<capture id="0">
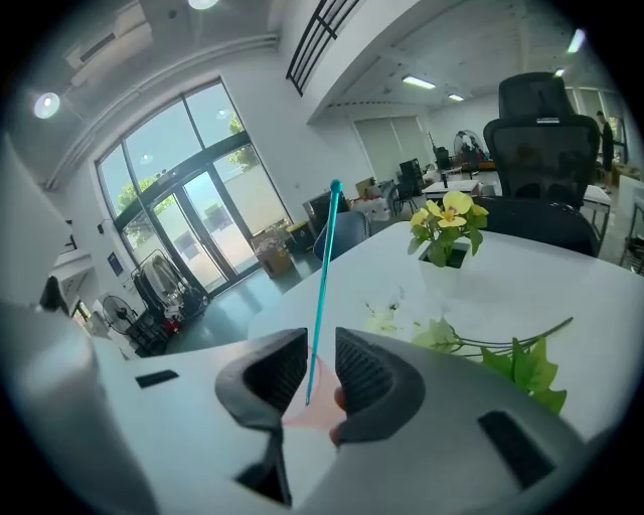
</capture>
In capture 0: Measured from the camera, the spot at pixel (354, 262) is 0.4 m away.
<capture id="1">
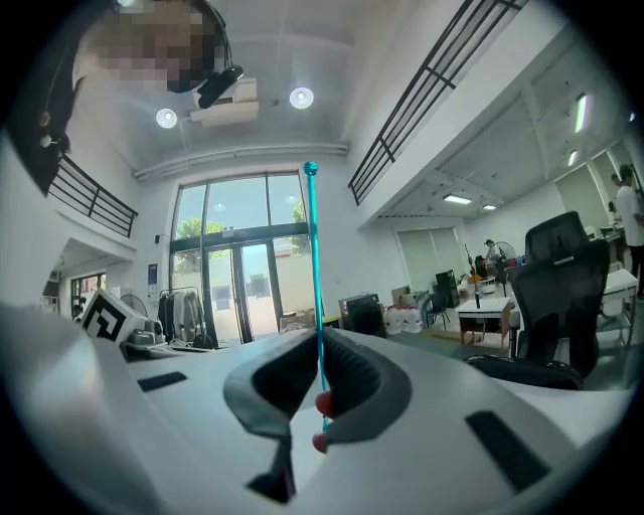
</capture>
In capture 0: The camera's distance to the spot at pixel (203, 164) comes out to 2.2 m.
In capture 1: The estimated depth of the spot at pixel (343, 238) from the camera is 3.5 m.
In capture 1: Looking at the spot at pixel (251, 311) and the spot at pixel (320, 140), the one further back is the spot at pixel (320, 140).
